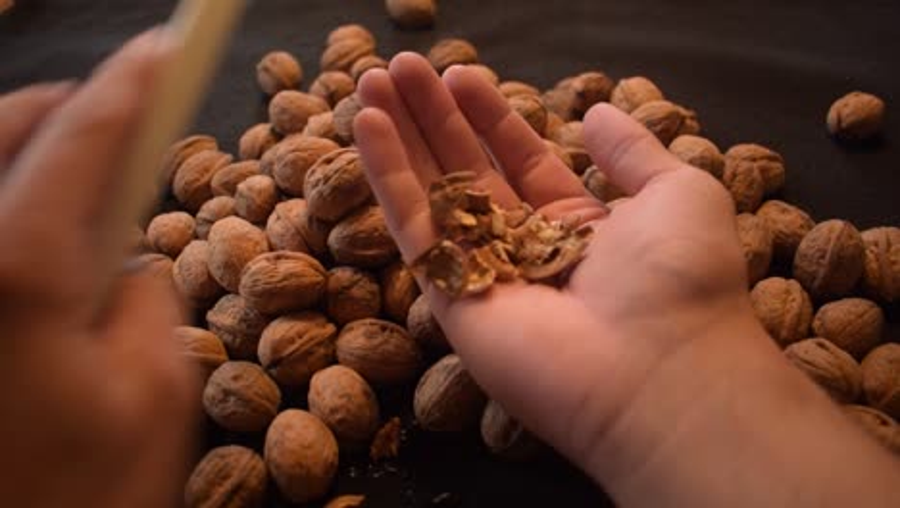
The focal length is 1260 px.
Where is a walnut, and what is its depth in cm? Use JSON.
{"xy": [283, 281], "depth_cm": 57.2}
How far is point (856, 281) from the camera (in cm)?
60.2
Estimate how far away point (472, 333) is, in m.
0.49
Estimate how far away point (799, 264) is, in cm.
60.7
